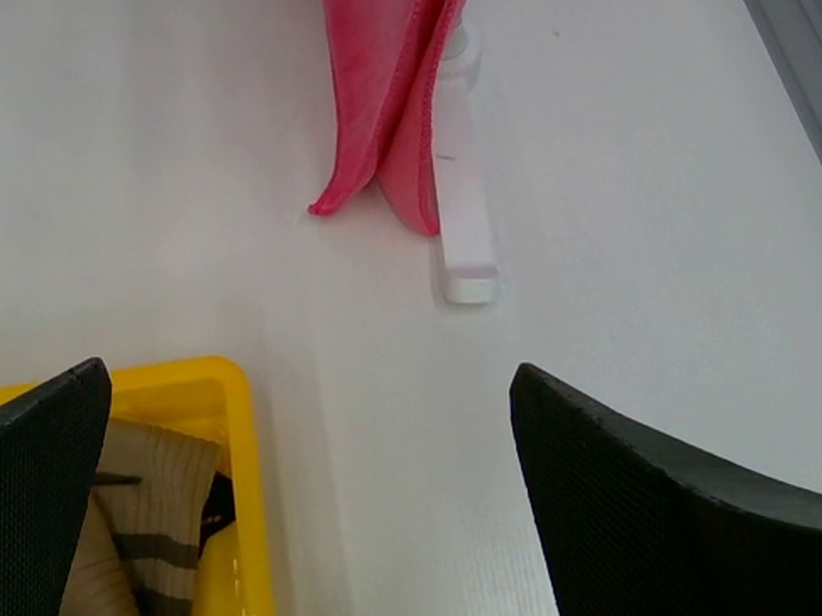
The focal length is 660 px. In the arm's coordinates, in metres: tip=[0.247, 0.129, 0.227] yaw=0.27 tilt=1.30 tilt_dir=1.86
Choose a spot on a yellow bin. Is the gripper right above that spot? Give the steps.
Yellow bin: at (195, 396)
Where the gripper would land: (348, 507)
Gap right in the picture ≈ -0.075 m
Gap up in the picture ≈ 0.049 m
Picture right, in the arm's axes = (cos(yaw), sin(yaw)) = (cos(0.27), sin(0.27)) = (0.964, 0.267)
Picture up, in the arm's axes = (-sin(yaw), cos(yaw)) = (-0.267, 0.964)
Move = gap right × picture right + gap up × picture up = -0.075 × (0.964, 0.267) + 0.049 × (-0.267, 0.964) = (-0.085, 0.027) m
Target = tip + move = (0.247, 0.129) + (-0.085, 0.027) = (0.162, 0.156) m
Distance to move = √((-0.085)² + 0.027²) = 0.089 m
Lined up (within 0.02 m)? 0.089 ≥ 0.02, so no
